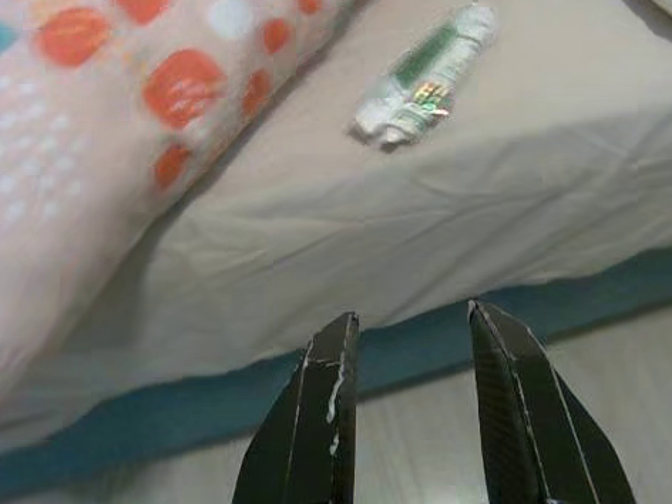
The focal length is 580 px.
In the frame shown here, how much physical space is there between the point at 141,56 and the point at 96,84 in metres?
0.03

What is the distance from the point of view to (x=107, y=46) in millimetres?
315

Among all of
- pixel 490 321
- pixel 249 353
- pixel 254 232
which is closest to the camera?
pixel 490 321

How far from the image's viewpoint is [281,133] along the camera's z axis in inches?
15.91

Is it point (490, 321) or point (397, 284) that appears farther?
point (397, 284)

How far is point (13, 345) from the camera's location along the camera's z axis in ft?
0.96

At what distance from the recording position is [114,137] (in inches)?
12.20

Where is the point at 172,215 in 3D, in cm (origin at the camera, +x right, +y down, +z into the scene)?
(-10.1, -2.3, 37.2)

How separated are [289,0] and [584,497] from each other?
374mm

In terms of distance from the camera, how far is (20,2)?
312mm

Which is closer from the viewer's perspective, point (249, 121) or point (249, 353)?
point (249, 121)

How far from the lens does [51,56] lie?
30.3 cm

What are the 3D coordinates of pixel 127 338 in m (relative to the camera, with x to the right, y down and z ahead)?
(-0.146, 0.060, 0.423)

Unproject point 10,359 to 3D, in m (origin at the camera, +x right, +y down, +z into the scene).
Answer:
(-0.157, 0.052, 0.295)

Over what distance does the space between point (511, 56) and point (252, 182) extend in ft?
0.74

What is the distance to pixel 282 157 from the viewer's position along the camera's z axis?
39.4cm

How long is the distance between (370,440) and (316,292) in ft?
1.24

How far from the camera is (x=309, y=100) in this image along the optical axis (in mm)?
422

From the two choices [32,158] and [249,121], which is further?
[249,121]

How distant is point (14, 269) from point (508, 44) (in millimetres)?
372

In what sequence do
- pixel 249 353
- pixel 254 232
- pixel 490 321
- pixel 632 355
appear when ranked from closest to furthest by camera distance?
pixel 490 321
pixel 254 232
pixel 249 353
pixel 632 355

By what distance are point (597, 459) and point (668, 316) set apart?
2.912 feet

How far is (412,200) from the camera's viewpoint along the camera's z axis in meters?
0.40
